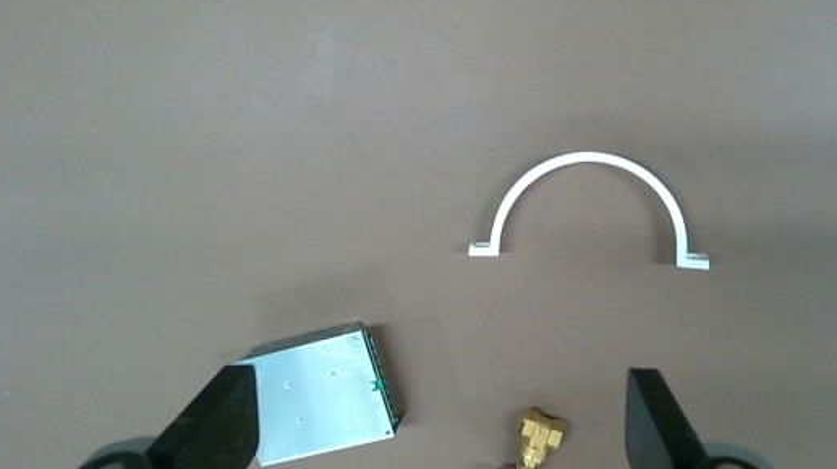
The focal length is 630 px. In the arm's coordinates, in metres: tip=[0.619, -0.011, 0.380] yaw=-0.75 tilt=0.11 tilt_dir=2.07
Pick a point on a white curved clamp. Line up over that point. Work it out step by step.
White curved clamp: at (687, 259)
Spot straight below the gripper: (517, 212)
Gap right in the image ≈ 0.139 m
Gap up in the image ≈ -0.036 m
Image right, in the arm's axes = (cos(yaw), sin(yaw)) = (cos(-0.75), sin(-0.75)) = (0.732, -0.682)
Image up, in the arm's axes = (-sin(yaw), cos(yaw)) = (0.682, 0.732)
Move = gap right · image right + gap up · image up = 0.139 · (0.732, -0.682) + (-0.036) · (0.682, 0.732) = (0.077, -0.121) m
New position = tip + move = (0.619, -0.011) + (0.077, -0.121) = (0.696, -0.132) m
Distance to move = √(0.077² + (-0.121)²) = 0.143 m
Lined up already (within 0.02 m)? 0.143 ≥ 0.02, so no
